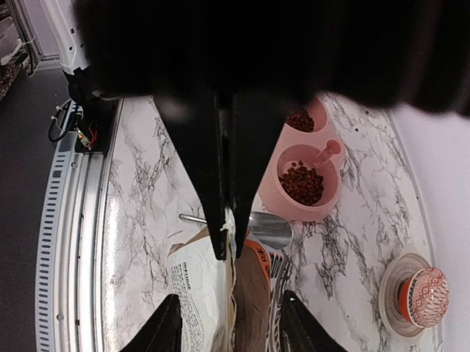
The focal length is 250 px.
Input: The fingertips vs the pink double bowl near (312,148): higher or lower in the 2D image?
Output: lower
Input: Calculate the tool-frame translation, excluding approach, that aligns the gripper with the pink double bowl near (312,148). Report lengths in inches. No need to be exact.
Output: right: 6, down: 3
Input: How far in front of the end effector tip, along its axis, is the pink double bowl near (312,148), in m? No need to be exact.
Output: 0.38
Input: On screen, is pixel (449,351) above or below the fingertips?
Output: below
